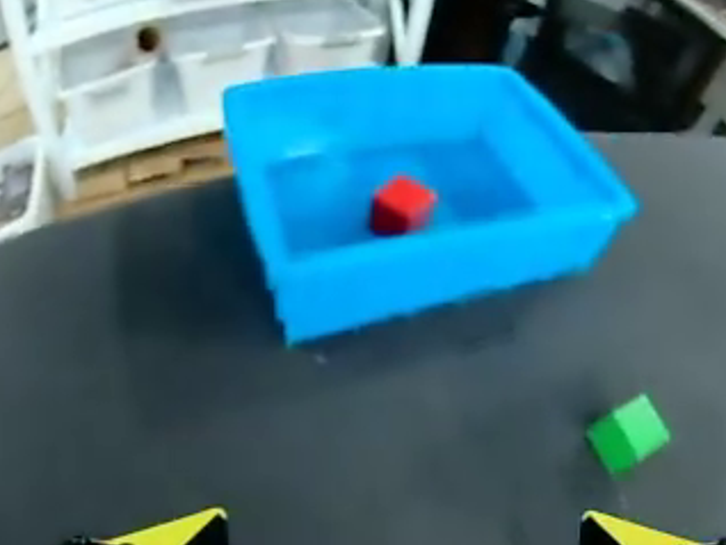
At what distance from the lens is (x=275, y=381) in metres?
0.25

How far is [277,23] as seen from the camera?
1.33 metres

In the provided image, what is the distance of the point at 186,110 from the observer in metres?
1.32

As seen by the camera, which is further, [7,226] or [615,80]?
[7,226]

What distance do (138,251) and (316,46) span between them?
1207 mm

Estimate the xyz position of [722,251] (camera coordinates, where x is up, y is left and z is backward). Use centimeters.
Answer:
(3.3, -34.4, -37.2)

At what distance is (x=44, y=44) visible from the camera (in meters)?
0.93

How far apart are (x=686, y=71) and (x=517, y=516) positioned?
98.4 centimetres

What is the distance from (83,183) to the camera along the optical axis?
1.30m

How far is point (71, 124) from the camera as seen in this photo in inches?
46.23

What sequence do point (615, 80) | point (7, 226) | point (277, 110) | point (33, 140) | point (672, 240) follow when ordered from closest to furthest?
point (277, 110) < point (672, 240) < point (615, 80) < point (7, 226) < point (33, 140)

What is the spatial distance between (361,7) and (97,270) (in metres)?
1.42

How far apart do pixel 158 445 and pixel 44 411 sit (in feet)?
0.25

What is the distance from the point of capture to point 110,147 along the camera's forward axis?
1.27 m

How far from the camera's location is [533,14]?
153.0cm

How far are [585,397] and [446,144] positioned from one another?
0.23 meters

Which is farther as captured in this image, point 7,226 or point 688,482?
point 7,226

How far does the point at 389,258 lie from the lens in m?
0.22

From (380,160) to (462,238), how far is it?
0.507 feet

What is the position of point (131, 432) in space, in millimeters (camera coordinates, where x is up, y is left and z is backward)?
(-79, 123, -221)

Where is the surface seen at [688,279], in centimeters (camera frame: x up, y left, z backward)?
(0.3, -27.2, -33.9)

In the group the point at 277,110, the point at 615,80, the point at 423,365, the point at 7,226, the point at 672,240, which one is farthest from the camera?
the point at 7,226

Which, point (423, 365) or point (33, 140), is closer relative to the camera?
point (423, 365)
